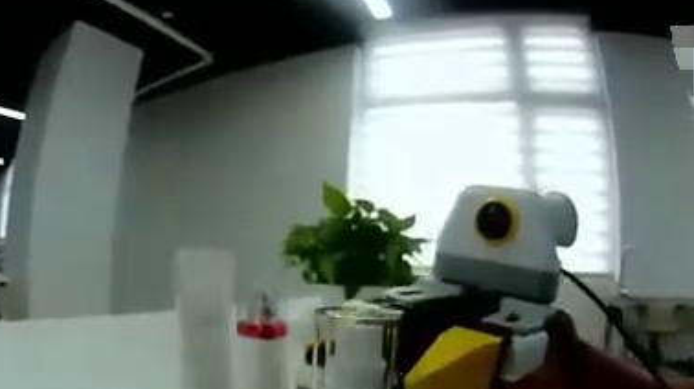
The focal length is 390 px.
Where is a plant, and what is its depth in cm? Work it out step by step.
Pixel: (357, 248)
Endpoints: (297, 224), (410, 269)
Size in pixels = sqrt((410 - 297)^2 + (269 - 224)^2) = 122 px
Real size ≈ 31.9 cm
Depth = focal length * real size / size in pixels = 390 * 31.9 / 122 = 102.0 cm
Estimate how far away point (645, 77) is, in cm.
182.1
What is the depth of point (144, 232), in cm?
337.2
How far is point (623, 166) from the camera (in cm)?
190.3
